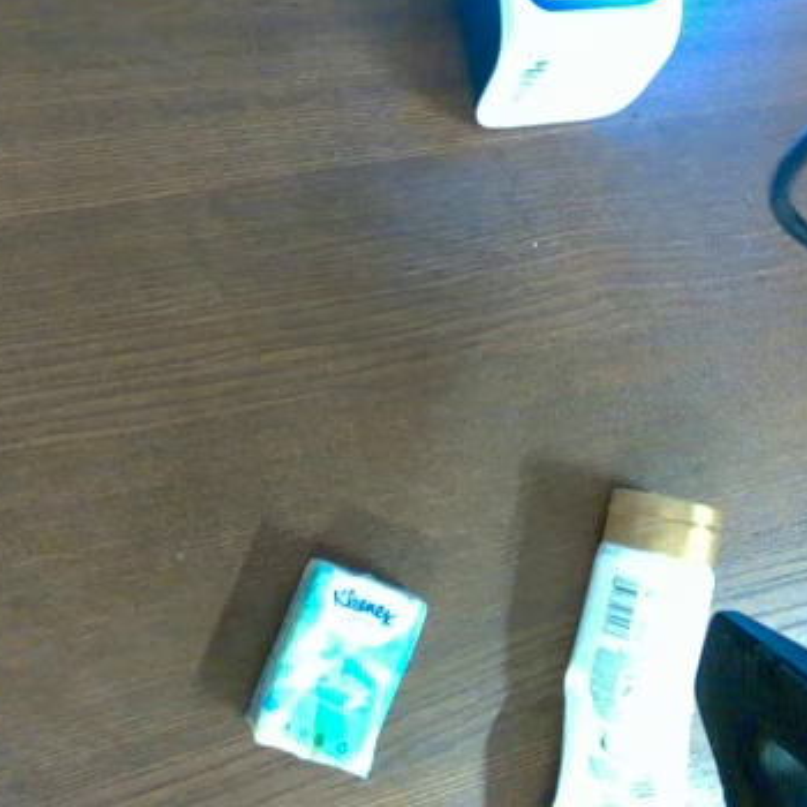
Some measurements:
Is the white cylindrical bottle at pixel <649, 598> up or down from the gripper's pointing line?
down

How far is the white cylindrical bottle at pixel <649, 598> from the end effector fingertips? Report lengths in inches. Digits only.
10.9

